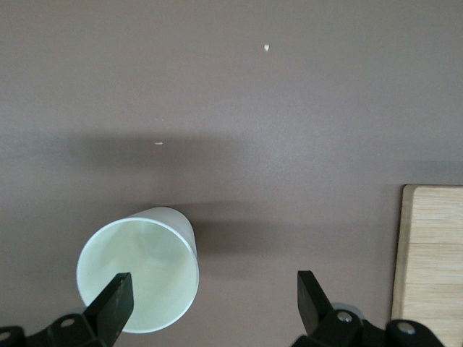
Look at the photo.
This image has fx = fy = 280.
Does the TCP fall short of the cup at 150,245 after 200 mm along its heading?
no
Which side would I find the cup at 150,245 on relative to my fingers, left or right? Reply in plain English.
With the gripper as reference, the cup at 150,245 sits to the left.
